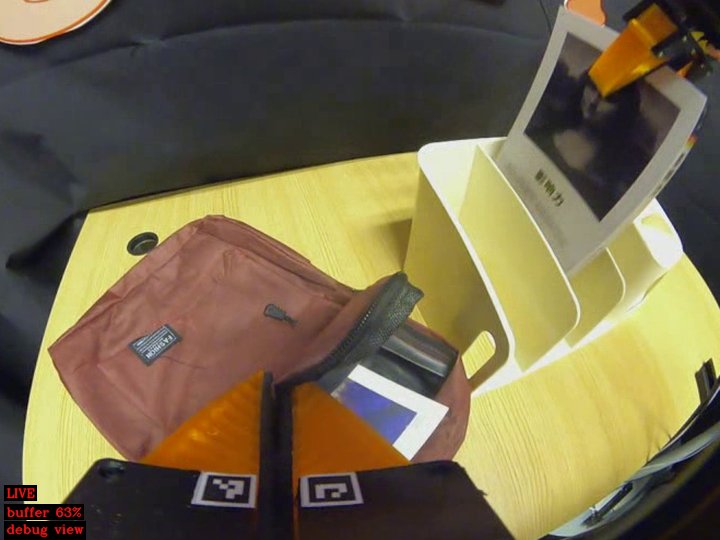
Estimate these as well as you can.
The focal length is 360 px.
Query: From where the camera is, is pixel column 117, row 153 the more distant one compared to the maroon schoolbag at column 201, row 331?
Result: Yep.
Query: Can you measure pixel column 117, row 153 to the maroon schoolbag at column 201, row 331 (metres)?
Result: The vector from pixel column 117, row 153 to the maroon schoolbag at column 201, row 331 has a length of 0.367 metres.
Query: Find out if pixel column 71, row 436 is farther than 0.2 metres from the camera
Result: Yep.
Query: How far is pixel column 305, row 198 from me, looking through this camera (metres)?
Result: Seen from the camera, pixel column 305, row 198 lies at a depth of 0.578 metres.
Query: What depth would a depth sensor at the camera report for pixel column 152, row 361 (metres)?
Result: Measured from the camera, pixel column 152, row 361 is 0.283 metres away.
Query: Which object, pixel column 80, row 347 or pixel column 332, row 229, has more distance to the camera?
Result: Of pixel column 80, row 347 and pixel column 332, row 229, the one farther from the camera is pixel column 332, row 229.
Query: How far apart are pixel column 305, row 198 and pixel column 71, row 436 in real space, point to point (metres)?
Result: A straight line from pixel column 305, row 198 to pixel column 71, row 436 would be 0.542 metres long.
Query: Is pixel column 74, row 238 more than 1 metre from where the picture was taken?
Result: Nope.
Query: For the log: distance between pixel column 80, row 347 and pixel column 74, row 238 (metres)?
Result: The actual distance between pixel column 80, row 347 and pixel column 74, row 238 is close to 0.383 metres.
